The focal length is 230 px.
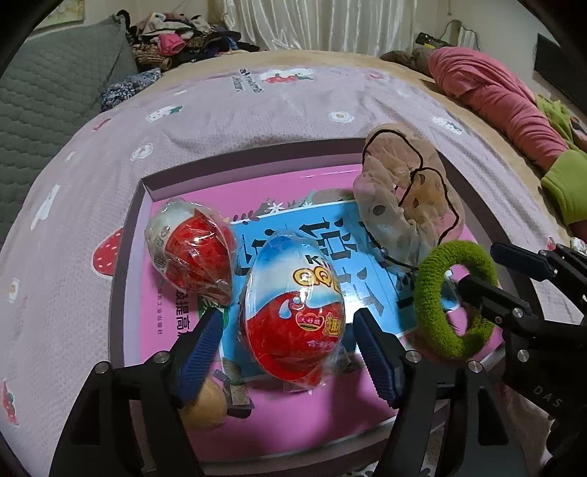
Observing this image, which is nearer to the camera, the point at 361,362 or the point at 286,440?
the point at 286,440

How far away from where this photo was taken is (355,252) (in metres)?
0.157

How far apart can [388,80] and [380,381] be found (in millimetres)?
683

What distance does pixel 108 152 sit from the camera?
0.812 feet

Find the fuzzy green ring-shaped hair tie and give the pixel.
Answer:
(440, 264)

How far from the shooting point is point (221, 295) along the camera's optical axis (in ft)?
0.411

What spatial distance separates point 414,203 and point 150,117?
0.437 meters

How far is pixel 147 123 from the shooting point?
0.944 ft

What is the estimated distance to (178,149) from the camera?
0.225 m

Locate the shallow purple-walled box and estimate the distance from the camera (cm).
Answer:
[124,234], 13.5 cm

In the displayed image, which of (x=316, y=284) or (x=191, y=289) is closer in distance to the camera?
(x=316, y=284)

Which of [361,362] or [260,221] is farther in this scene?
[260,221]

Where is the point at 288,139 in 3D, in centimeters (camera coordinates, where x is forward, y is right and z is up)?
(22.0, -0.1, 11.8)

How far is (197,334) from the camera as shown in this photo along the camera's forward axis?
86 millimetres

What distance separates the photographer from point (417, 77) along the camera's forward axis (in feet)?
2.135

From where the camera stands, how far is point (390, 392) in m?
0.061

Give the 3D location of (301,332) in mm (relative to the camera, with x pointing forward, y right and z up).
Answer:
(81, 4, -30)

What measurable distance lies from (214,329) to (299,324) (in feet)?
0.150

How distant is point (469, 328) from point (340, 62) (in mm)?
986
